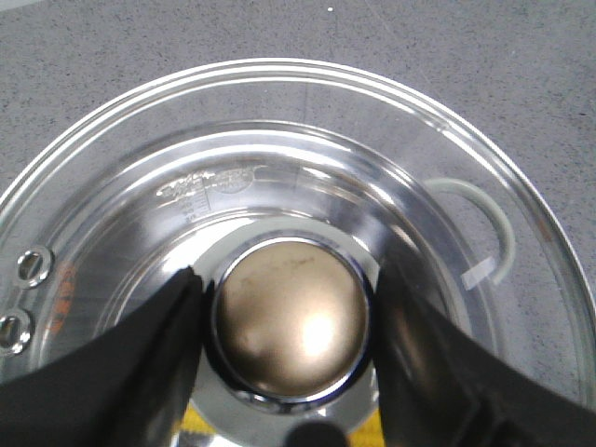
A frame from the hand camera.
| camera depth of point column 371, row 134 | 17.3 in |
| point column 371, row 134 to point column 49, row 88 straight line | 12.2 in |
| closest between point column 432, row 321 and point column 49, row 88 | point column 432, row 321 |
